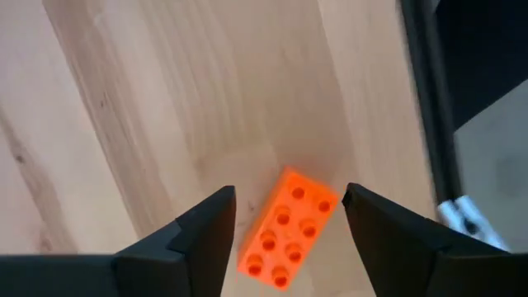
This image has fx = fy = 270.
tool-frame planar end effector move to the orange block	0.0 cm to the left; 3.4 cm down
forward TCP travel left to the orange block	2.4 cm
